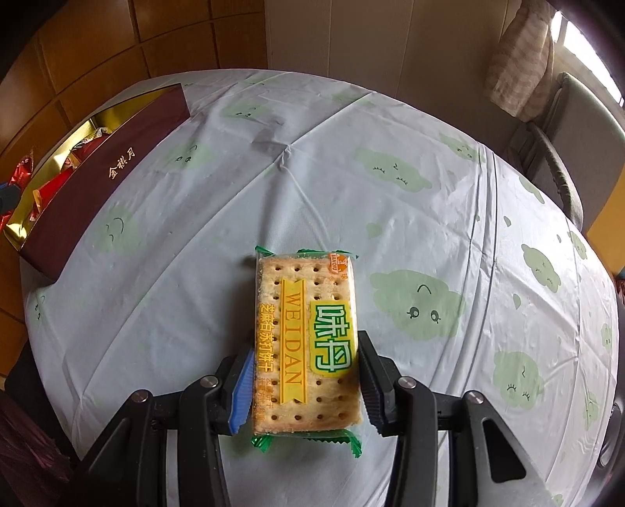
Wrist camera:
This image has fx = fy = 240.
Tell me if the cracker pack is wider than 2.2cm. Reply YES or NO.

YES

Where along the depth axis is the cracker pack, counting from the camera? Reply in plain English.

I'd say 9.4cm.

